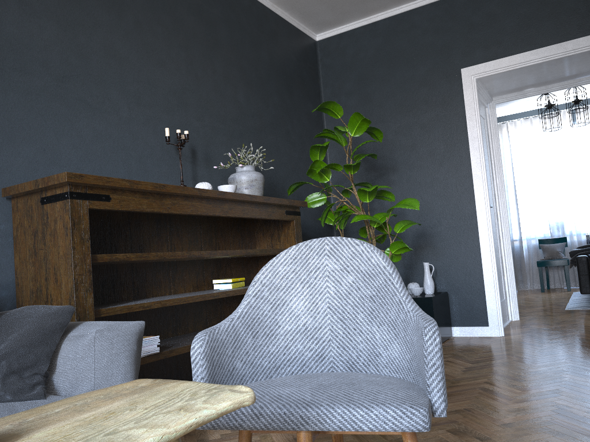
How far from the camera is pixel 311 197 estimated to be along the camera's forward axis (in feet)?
12.8

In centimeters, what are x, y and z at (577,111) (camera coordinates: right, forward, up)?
(374, 678, 156)

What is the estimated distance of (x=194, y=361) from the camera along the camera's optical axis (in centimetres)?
134

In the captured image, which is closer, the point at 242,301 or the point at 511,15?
the point at 242,301

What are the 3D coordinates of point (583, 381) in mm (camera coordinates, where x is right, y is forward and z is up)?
(1496, 2650, -793)

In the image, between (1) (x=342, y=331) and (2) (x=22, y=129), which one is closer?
(1) (x=342, y=331)

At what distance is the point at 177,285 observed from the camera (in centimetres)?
305

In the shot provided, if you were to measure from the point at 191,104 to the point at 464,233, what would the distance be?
2509 mm

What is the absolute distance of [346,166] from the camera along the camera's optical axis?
3.67 meters

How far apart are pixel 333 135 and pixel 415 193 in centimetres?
119

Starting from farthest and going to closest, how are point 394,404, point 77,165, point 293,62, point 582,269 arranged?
point 582,269, point 293,62, point 77,165, point 394,404

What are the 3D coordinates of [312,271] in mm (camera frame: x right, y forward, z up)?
(54, 1581, -132)

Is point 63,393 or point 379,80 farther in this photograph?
point 379,80

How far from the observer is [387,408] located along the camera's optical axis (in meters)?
1.12

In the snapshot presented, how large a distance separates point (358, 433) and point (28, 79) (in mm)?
2183

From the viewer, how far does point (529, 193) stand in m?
8.29

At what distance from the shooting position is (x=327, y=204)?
4.07 m

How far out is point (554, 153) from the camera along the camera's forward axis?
26.5ft

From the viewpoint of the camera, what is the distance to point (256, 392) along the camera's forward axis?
131 cm

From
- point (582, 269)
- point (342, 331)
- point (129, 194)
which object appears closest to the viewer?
point (342, 331)

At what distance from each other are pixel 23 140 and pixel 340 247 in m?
1.67

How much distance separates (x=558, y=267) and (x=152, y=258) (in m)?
7.38

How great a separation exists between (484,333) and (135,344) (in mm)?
3370
